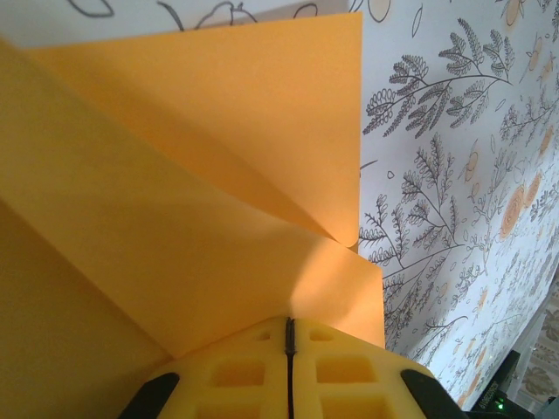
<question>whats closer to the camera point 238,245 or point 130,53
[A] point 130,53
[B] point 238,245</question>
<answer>[A] point 130,53</answer>
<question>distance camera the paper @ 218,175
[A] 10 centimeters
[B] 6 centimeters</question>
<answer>[B] 6 centimeters</answer>
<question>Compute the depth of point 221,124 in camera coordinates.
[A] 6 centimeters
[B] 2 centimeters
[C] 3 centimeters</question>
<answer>[A] 6 centimeters</answer>
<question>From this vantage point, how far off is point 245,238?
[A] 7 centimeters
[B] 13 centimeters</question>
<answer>[A] 7 centimeters</answer>
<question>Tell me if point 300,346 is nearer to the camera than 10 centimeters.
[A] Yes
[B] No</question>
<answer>[A] Yes</answer>
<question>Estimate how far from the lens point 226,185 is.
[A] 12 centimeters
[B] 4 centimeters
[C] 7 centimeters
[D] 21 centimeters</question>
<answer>[C] 7 centimeters</answer>
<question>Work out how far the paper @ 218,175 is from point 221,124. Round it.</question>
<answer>1 centimeter</answer>
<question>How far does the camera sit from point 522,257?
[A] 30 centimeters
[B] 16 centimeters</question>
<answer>[A] 30 centimeters</answer>
